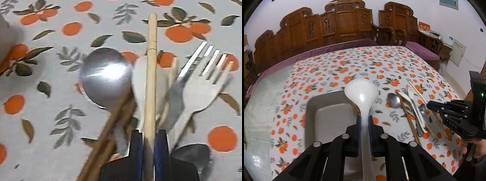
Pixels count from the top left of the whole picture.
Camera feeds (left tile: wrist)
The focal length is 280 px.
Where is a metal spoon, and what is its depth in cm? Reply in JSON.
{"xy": [105, 76], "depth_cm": 21.0}
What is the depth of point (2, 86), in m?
0.23
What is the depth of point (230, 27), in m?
0.27
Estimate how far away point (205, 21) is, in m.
0.27
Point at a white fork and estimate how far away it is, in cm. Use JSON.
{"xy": [206, 83], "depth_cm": 21.7}
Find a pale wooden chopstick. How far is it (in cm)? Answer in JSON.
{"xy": [151, 65], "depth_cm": 15.7}
